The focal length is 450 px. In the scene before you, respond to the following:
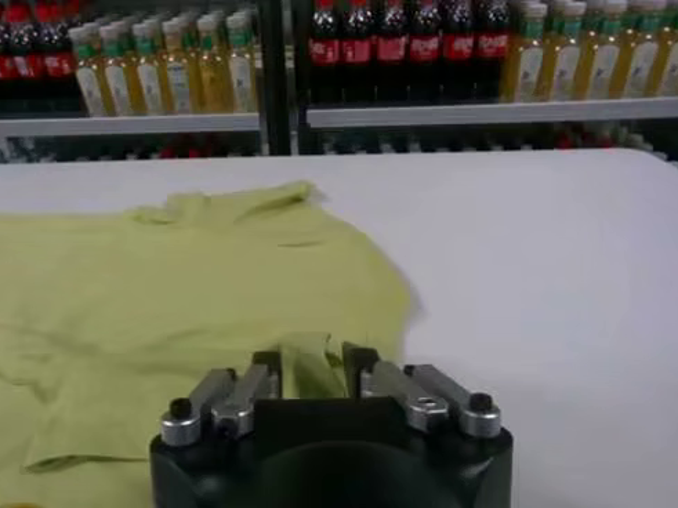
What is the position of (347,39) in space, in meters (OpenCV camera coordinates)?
(0.015, -0.461, 0.974)

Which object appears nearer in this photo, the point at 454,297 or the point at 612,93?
the point at 454,297

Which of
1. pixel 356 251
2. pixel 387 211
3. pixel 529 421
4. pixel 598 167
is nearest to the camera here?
pixel 529 421

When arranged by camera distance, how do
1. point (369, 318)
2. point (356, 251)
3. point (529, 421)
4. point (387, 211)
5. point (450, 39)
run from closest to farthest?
1. point (529, 421)
2. point (369, 318)
3. point (356, 251)
4. point (387, 211)
5. point (450, 39)

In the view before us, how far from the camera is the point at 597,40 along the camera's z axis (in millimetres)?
965

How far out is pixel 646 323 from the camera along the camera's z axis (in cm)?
29.2

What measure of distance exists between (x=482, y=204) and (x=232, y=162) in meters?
0.296

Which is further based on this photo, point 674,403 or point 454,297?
point 454,297

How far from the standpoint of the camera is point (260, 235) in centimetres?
39.0

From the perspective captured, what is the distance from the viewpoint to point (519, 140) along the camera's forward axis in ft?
4.051

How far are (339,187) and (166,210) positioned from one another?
177 millimetres

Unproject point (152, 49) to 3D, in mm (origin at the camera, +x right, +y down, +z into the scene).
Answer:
(-422, -462, 987)

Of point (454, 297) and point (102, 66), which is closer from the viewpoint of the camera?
point (454, 297)

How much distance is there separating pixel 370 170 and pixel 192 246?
23.0 centimetres

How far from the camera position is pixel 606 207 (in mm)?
429

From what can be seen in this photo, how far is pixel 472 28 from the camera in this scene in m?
0.963

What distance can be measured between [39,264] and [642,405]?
16.60 inches

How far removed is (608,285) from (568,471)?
166 millimetres

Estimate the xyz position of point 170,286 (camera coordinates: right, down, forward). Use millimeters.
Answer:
(-126, 24, 326)

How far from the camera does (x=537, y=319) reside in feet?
0.971

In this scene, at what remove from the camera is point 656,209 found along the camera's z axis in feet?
1.395

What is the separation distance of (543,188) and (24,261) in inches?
19.12

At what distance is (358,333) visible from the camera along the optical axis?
0.282m
